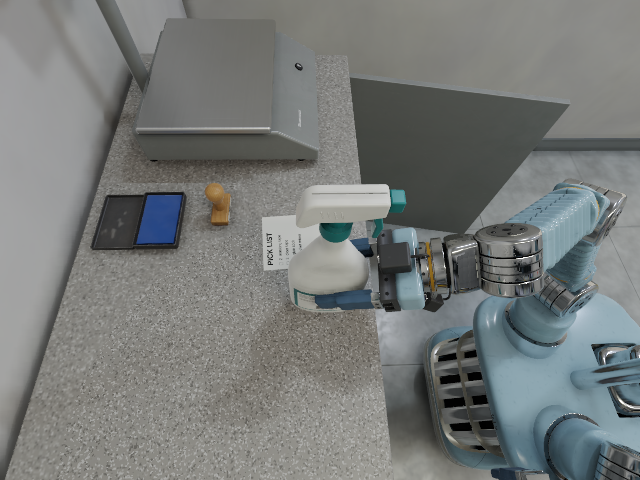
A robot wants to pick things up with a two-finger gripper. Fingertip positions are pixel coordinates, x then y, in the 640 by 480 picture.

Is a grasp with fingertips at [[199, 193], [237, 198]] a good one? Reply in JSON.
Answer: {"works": true}

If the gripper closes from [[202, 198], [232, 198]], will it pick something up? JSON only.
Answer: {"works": true}

